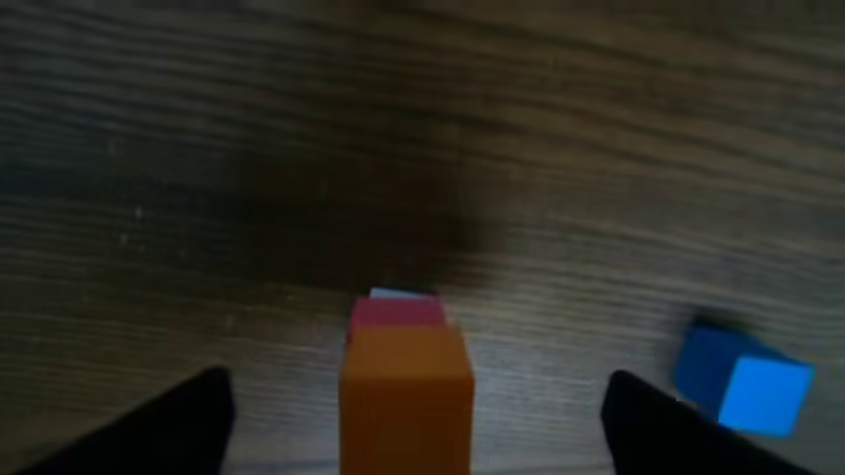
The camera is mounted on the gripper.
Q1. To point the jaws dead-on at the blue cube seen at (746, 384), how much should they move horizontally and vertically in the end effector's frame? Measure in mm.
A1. Right 108 mm, down 31 mm

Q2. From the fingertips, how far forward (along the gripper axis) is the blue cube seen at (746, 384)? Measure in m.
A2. 0.040 m

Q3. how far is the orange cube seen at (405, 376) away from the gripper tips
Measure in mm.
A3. 19 mm

